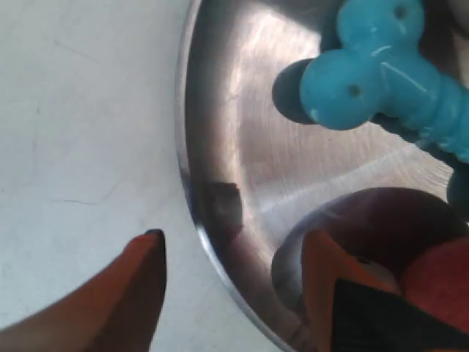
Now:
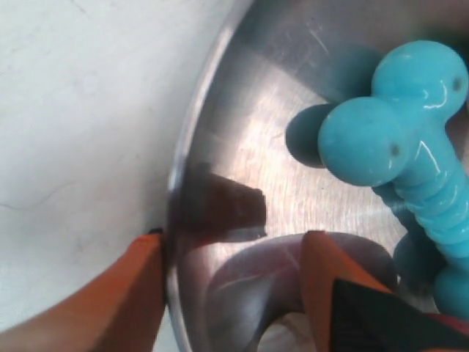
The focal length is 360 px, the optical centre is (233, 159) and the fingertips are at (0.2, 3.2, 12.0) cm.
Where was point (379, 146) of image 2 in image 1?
[339, 91]
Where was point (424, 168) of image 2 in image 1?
[405, 93]
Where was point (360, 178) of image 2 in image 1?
[339, 125]
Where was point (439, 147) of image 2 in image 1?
[414, 67]
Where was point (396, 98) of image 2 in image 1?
[353, 42]
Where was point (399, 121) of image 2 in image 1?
[355, 61]
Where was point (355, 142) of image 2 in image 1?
[320, 94]
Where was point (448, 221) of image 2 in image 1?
[460, 140]
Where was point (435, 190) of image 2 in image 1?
[430, 112]
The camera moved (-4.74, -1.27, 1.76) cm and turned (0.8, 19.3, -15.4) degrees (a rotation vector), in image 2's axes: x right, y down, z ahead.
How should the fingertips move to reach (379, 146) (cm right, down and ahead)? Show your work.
Same point in image 1: (339, 91)
Lens distortion: small
Without the rotation = (339, 91) rotated by (-0.8, -19.3, 15.4) degrees = (229, 112)
Shift in x = 229 - 379 = -150 px
Pixels from centre = 229 - 233 = -4 px
Depth = (focal length · move right - pixels from centre · move ahead) / shift = (360 · (-4.74) - (-4) · 1.76) / (-150) = (-1706.4 - (-7.04)) / (-150) = -1699.36 / (-150) = 11.3 cm
Right of the camera = (x - centre x) · depth / focal length = (379 - 233) · 11.3 / 360 = 4.6 cm
Down from the camera = (y - centre y) · depth / focal length = (146 - 159) · 11.3 / 360 = -0.4 cm
From the fingertips = (right, down, depth) - fingertips = (4.6, -0.4, 11.3) - (0.2, 3.2, 12.0) = (4.4, -3.6, -0.7) cm
Is that point where the fingertips would close? no
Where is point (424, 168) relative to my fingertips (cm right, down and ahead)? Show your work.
Same point in image 1: (405, 93)
Lens distortion: small
Without the rotation = (405, 93) rotated by (-0.8, -19.3, 15.4) degrees = (283, 132)
Shift in x = 283 - 424 = -141 px
Pixels from centre = 283 - 233 = 50 px
Depth = (focal length · move right - pixels from centre · move ahead) / shift = (360 · (-4.74) - 50 · 1.76) / (-141) = (-1706.4 - 88) / (-141) = -1794.4 / (-141) = 12.7 cm
Right of the camera = (x - centre x) · depth / focal length = (424 - 233) · 12.7 / 360 = 6.7 cm
Down from the camera = (y - centre y) · depth / focal length = (168 - 159) · 12.7 / 360 = 0.3 cm
From the fingertips = (right, down, depth) - fingertips = (6.7, 0.3, 12.7) - (0.2, 3.2, 12.0) = (6.5, -2.9, 0.7) cm
Is that point where the fingertips would close? no
